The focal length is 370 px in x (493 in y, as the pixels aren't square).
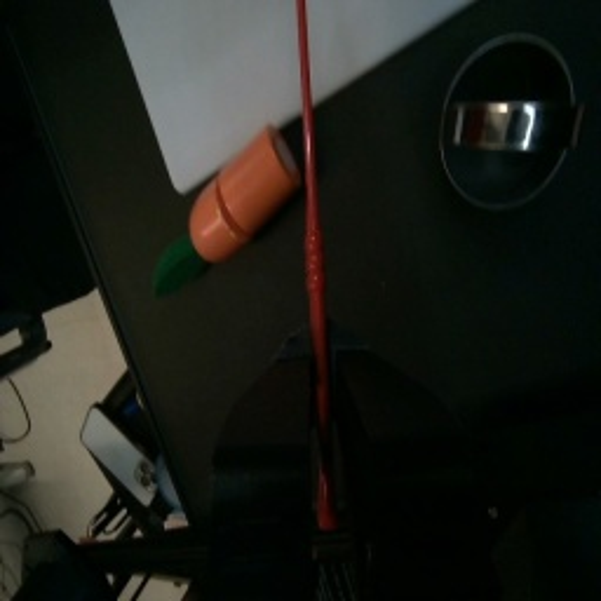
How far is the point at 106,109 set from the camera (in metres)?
0.270

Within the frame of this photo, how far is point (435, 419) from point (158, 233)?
0.257 metres

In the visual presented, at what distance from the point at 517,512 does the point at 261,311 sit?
18.7 cm

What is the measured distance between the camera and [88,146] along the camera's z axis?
11.21 inches

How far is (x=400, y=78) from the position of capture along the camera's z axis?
8.07 inches

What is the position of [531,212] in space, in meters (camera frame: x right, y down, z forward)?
(0.128, -0.037, 0.204)

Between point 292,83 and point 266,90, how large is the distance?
17 mm

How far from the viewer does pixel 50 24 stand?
0.266m

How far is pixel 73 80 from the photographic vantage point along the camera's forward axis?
27.2 cm

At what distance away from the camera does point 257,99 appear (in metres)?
0.232

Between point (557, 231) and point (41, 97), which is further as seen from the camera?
point (41, 97)

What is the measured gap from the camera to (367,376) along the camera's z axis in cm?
9.9

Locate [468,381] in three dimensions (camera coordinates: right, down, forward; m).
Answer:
(0.108, 0.039, 0.238)

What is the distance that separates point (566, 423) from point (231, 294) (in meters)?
0.223

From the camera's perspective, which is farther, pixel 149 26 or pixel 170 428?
pixel 170 428

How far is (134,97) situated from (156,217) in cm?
6.5

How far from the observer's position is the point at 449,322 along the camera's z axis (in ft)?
0.766

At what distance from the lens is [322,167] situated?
0.233m

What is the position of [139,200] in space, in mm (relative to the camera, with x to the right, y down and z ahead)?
(-126, -58, 283)

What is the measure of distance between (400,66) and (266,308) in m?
0.148
